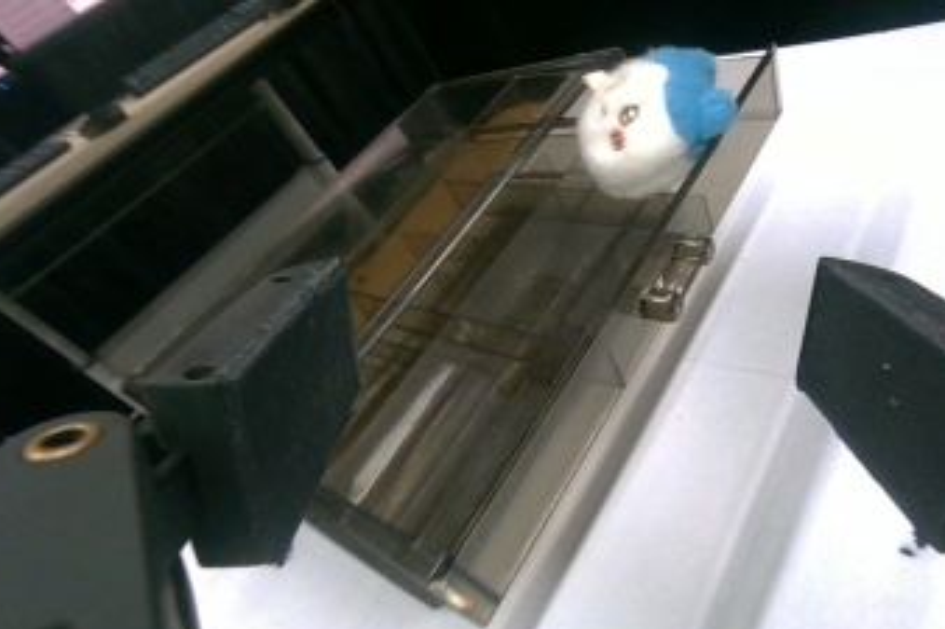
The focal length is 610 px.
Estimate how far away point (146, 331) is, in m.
1.457
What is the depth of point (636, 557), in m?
0.223
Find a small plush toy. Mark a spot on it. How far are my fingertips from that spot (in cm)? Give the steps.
Where the fingertips would meet: pixel (575, 309), depth ~ 10.8 cm
Small plush toy: pixel (658, 110), depth ~ 21.0 cm
Forward = object depth - fingertip depth = 21.0 - 10.8 = 10.2 cm
Right of the fingertips ~ 3.3 cm
Down from the fingertips ~ -7.4 cm
Total distance = sqrt(forward**2 + right**2 + down**2) = sqrt(10.2**2 + 3.3**2 + (-7.4)**2) = 13.0 cm
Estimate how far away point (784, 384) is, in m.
0.247
